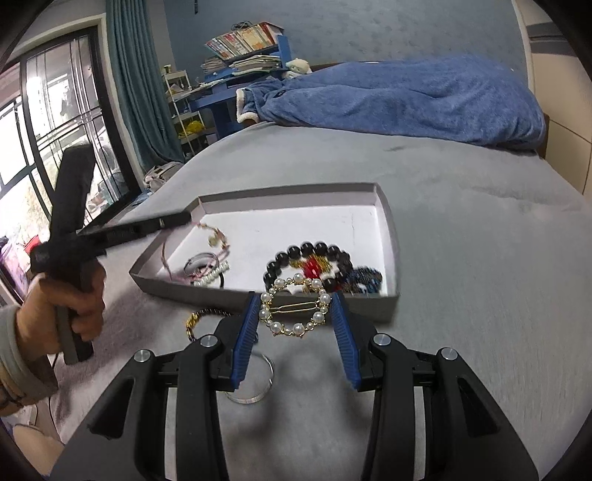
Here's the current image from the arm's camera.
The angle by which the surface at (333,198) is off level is 78°.
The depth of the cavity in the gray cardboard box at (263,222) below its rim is 3.4 cm.
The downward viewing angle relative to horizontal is 37°.
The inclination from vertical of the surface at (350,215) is 88°.
